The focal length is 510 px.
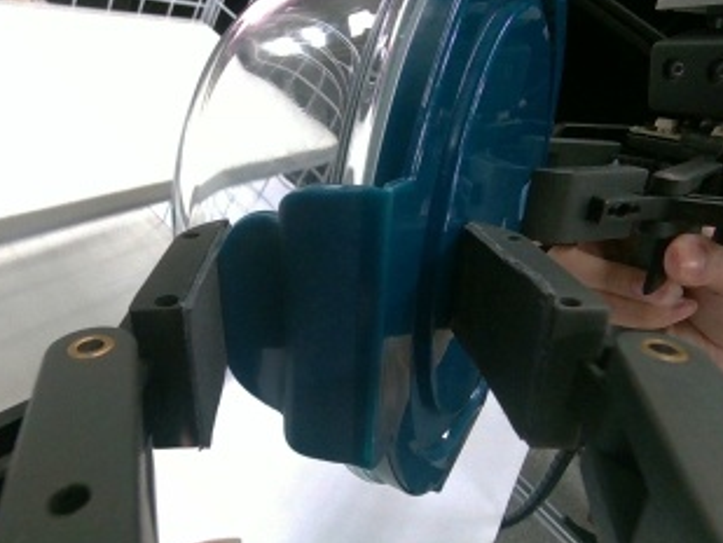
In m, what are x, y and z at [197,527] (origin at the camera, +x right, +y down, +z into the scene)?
(-0.107, 0.168, 0.321)

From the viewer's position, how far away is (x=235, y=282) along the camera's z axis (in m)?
0.098

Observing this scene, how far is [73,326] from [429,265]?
346 mm

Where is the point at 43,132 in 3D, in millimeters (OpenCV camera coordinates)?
(-296, -130, 445)

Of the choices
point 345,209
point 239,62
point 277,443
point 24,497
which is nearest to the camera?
point 24,497

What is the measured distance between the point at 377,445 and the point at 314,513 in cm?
31.4

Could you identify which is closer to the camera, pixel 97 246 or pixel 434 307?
pixel 434 307

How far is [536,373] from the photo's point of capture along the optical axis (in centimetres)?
8.4

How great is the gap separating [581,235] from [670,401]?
0.120m

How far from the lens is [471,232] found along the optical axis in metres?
0.105

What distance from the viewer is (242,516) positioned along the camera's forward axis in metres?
0.343

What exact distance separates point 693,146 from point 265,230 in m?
0.197

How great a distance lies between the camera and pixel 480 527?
45.3cm

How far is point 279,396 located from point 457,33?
8.0 centimetres

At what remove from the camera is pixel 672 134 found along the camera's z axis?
229 mm

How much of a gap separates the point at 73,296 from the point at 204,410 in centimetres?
35.6

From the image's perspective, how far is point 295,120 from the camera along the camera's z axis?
108mm

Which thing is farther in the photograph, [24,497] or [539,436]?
[539,436]

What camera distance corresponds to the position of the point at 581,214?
17.3 cm

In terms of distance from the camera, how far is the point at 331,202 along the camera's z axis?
86 millimetres

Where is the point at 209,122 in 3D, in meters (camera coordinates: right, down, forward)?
(-0.041, -0.040, 0.134)

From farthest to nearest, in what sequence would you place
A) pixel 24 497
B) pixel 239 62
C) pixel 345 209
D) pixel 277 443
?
pixel 277 443, pixel 239 62, pixel 345 209, pixel 24 497

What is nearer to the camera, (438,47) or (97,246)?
(438,47)
